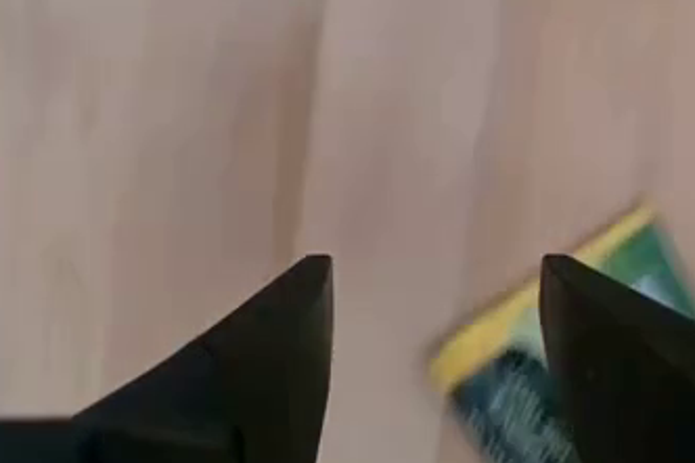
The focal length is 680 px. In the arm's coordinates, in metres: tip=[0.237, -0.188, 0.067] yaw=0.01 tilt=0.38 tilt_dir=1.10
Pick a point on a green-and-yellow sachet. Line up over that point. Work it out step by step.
Green-and-yellow sachet: pixel (509, 413)
Going straight down, the gripper lands at: (368, 239)
Offset right in the picture ~ 0.039 m
Offset up in the picture ~ -0.048 m
Picture right, in the arm's axes = (cos(yaw), sin(yaw)) = (cos(0.01), sin(0.01)) = (1.000, 0.010)
Picture up, in the arm's axes = (-sin(yaw), cos(yaw)) = (-0.010, 1.000)
Move = offset right * picture right + offset up * picture up = 0.039 * (1.000, 0.010) + (-0.048) * (-0.010, 1.000) = (0.039, -0.048) m
New position = tip + move = (0.237, -0.188) + (0.039, -0.048) = (0.276, -0.236) m
Length of the move = sqrt(0.039**2 + (-0.048)**2) = 0.062 m
Lined up before the move (within 0.02 m)? 0.062 >= 0.02, so no
